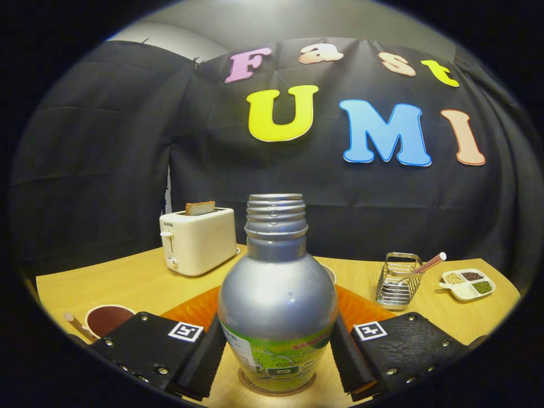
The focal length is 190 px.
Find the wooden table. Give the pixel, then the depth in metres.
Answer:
[135,283], 0.340 metres

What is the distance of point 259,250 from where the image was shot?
0.084 metres

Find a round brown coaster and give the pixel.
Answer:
(306, 385)

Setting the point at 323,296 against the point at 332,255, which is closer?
the point at 323,296

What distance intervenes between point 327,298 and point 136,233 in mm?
1070

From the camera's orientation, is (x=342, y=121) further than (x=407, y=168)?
Yes

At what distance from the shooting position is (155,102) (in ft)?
2.675

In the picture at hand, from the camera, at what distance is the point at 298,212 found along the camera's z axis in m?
0.087

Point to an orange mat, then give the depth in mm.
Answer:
(194, 308), 91 mm

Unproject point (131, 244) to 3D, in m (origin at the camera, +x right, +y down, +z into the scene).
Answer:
(-0.767, 0.242, 0.777)

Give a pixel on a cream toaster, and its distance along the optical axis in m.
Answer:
(198,241), 0.422 m

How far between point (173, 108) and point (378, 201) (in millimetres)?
1272

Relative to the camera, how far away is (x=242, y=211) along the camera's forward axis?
0.756 meters

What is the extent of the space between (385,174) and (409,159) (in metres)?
0.120

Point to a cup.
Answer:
(330, 273)

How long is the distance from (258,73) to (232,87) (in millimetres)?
162

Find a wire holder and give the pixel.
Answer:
[398,281]

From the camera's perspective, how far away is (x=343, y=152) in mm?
590

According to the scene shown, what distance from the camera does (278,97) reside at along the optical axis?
0.680 meters

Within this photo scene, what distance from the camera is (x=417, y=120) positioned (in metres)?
0.460

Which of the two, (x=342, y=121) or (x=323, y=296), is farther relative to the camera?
(x=342, y=121)

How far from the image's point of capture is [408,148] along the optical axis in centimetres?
49.0

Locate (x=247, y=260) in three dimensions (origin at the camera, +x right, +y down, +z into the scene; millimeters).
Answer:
(-13, 33, 89)
